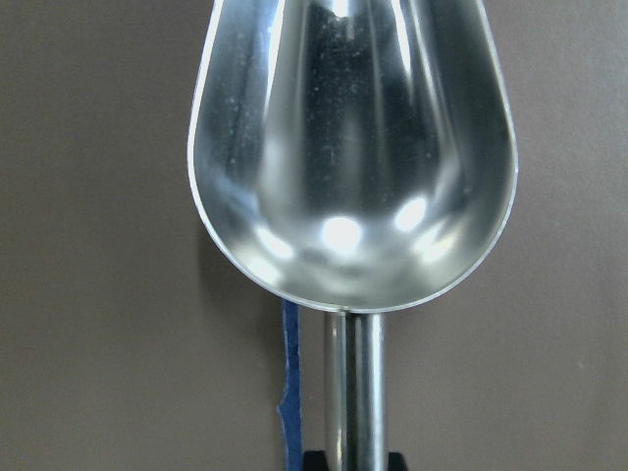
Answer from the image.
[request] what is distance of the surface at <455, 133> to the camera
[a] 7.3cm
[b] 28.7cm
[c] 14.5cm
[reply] [c]
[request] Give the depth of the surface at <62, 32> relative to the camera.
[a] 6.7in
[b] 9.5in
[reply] [a]
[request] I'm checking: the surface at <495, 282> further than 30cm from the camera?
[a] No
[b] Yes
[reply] [a]
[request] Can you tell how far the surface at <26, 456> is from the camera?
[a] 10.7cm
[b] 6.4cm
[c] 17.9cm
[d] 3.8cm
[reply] [c]
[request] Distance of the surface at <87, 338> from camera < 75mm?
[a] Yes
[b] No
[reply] [b]
